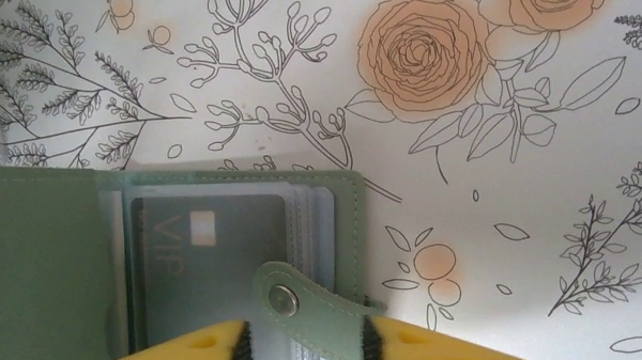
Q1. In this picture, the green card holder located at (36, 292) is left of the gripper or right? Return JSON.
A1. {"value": "left"}

